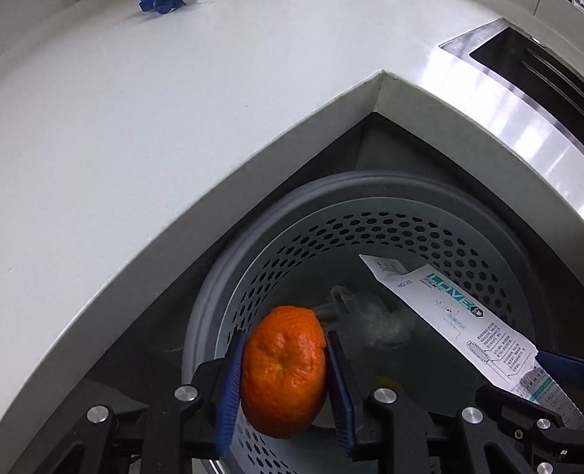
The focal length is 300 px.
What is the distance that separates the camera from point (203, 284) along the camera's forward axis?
164 mm

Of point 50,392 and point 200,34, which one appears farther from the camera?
point 200,34

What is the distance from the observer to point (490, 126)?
0.475 feet

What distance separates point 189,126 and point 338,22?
176 mm

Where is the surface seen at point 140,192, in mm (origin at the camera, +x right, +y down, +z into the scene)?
(-66, -21, 116)

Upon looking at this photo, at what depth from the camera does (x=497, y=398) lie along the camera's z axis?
102mm

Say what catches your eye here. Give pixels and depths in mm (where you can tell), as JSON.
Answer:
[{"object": "sink", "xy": [574, 71]}, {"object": "orange peel", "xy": [283, 377], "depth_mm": 88}, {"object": "white counter", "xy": [115, 133], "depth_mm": 137}, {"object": "package", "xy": [452, 312], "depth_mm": 157}, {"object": "grey perforated bin", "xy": [452, 250], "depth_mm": 231}]

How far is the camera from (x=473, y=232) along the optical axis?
202 mm

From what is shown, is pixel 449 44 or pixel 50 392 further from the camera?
pixel 449 44

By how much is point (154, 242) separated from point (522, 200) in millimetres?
210

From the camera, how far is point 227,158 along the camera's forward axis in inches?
4.89

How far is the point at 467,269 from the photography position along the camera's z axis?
0.23 m

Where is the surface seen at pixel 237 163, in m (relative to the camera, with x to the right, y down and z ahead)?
(-0.023, -0.032, 0.123)

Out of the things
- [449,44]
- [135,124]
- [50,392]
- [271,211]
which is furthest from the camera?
[449,44]

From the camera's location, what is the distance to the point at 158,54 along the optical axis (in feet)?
0.60

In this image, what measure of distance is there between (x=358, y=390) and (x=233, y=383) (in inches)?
1.50

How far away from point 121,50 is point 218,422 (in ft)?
0.96

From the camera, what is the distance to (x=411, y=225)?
0.23 metres
